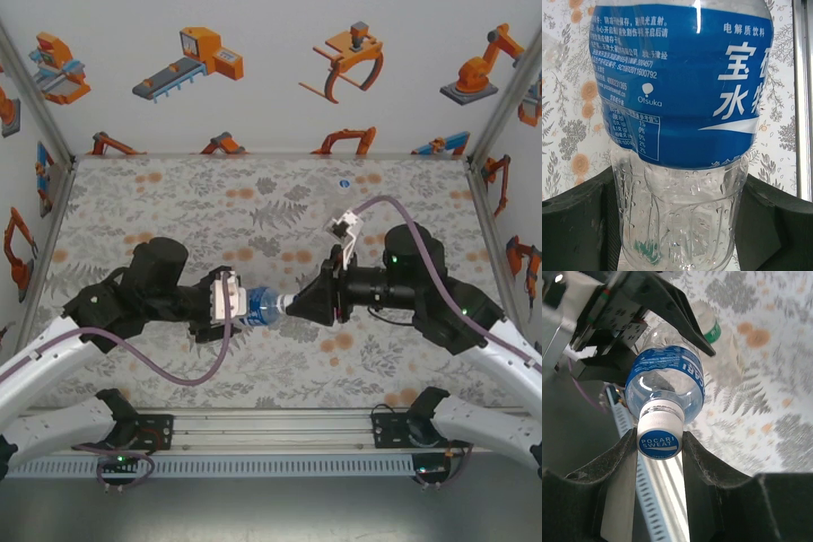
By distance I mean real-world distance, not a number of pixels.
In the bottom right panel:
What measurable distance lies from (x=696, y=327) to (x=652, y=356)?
92 millimetres

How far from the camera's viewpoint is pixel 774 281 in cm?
50.6

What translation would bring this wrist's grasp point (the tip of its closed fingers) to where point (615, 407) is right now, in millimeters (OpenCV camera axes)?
(-156, -15, 444)

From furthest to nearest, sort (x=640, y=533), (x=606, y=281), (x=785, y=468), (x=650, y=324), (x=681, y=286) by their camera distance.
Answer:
(x=681, y=286) > (x=650, y=324) > (x=785, y=468) > (x=606, y=281) > (x=640, y=533)

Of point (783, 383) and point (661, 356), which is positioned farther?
point (783, 383)

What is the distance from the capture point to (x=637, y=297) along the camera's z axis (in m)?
0.164

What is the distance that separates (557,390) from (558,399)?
0.038m

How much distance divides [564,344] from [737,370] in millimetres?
332

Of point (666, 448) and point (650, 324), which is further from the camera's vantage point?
point (650, 324)

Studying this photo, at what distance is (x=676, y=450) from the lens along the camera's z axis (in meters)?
0.103

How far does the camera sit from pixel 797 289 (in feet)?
1.558

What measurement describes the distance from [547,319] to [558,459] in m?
0.610

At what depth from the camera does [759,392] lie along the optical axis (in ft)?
1.451

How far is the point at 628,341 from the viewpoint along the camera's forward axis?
25.0 centimetres

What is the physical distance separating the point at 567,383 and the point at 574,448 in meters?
0.239

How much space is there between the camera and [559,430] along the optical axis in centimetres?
66.5

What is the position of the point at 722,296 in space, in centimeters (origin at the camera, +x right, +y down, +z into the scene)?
(11.2, -27.3, 55.5)

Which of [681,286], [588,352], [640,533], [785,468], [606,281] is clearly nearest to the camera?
[640,533]

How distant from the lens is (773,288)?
501 mm

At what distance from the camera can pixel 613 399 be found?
607 millimetres

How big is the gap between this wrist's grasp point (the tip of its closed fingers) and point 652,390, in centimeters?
3.3

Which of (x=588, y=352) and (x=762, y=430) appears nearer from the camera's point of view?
(x=762, y=430)

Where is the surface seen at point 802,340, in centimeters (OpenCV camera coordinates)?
(24.0, -12.6, 43.7)

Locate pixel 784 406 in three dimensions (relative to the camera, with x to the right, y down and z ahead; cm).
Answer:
(19.4, 0.0, 41.5)

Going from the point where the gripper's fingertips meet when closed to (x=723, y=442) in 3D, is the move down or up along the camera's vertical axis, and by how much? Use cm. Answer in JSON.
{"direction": "down", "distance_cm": 5.3}

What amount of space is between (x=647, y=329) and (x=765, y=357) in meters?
0.315

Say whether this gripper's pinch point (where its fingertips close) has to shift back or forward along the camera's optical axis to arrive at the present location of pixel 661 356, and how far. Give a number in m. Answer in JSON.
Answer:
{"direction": "forward", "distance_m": 0.022}
